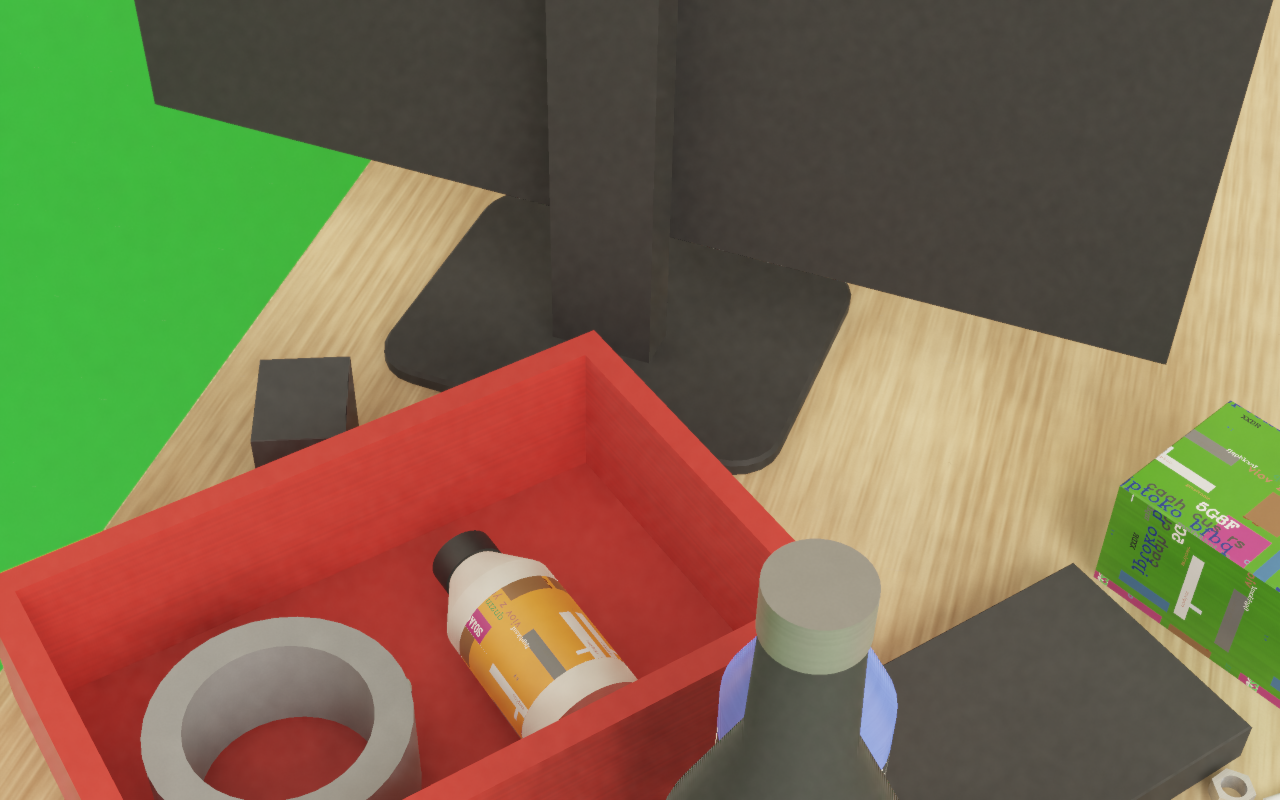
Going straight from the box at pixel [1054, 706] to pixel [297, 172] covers 190 centimetres.
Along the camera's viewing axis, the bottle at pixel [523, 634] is 74 centimetres out.
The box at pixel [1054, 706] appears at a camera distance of 76 centimetres.
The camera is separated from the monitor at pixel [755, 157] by 86 centimetres.
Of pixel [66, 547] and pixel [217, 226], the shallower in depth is pixel [66, 547].
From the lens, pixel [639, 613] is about 82 centimetres away.
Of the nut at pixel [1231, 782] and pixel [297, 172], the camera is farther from pixel [297, 172].
